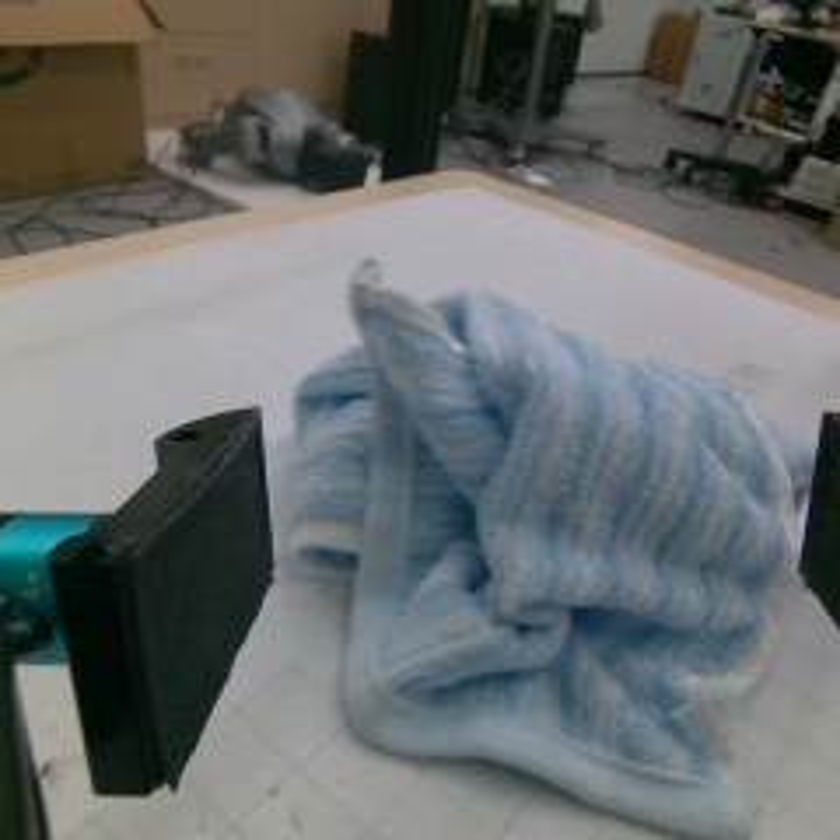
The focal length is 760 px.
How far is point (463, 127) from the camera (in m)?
3.261
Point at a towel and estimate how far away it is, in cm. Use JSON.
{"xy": [544, 526], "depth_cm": 20.6}
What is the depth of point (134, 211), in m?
2.112
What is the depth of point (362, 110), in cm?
288.7
